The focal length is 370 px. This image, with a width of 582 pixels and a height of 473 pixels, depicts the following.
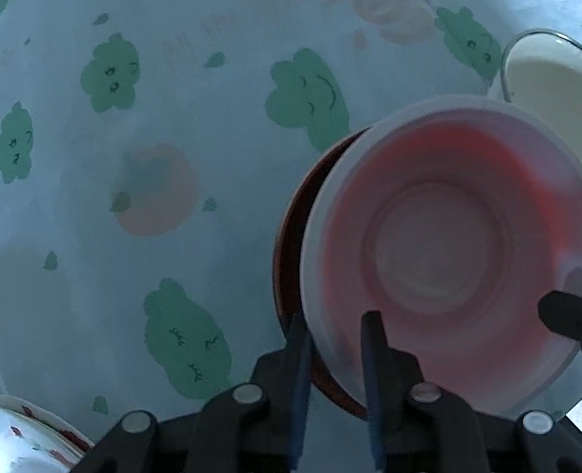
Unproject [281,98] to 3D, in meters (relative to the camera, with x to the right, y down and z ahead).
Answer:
(-0.007, -0.079, 0.201)

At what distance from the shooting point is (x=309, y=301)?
4.34 inches

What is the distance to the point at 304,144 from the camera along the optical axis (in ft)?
0.647

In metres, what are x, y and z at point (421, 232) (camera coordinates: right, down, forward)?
(0.058, -0.002, 0.156)

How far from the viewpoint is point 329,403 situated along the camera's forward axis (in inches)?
7.07

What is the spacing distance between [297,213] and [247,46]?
138mm

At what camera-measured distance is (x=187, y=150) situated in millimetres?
199

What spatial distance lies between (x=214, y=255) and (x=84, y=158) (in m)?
0.107

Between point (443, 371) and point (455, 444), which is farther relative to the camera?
point (443, 371)

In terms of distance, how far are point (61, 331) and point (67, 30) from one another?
0.220m

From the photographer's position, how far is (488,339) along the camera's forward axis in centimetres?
14.1

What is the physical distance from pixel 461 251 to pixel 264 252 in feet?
0.323

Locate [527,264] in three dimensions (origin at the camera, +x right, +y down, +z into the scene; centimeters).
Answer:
(10.3, 1.3, 13.6)

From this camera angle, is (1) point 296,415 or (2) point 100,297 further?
(2) point 100,297

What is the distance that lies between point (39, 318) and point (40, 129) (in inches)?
4.96

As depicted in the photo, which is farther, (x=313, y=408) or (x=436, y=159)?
(x=313, y=408)

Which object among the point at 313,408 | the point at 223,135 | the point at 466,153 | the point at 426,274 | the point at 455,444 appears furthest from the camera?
the point at 223,135

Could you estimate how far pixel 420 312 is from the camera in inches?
6.17

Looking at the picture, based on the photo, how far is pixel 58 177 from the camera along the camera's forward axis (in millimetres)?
200

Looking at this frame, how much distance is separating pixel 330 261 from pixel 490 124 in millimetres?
76

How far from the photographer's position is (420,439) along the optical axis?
2.59 inches

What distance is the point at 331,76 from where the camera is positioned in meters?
0.202

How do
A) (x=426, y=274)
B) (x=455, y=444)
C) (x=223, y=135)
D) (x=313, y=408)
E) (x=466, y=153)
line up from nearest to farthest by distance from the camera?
(x=455, y=444) → (x=466, y=153) → (x=426, y=274) → (x=313, y=408) → (x=223, y=135)
